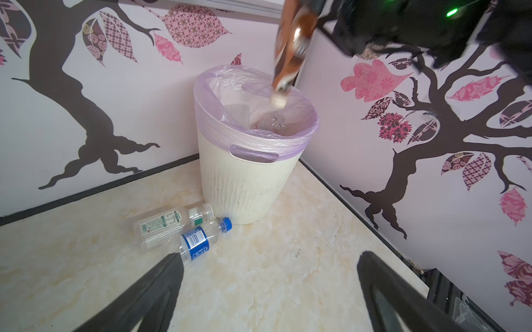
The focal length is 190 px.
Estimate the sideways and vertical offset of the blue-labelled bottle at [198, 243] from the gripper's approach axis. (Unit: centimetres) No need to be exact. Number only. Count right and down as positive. -15, 24
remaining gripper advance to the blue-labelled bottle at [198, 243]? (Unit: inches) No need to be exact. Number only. 9
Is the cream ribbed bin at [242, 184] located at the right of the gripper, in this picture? Nope
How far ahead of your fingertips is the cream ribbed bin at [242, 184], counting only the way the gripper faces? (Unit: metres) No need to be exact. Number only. 0.26
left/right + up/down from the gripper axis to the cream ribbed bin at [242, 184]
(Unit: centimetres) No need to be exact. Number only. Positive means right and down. -5, 13
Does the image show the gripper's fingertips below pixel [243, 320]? Nope
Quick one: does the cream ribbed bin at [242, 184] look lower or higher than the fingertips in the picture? Higher
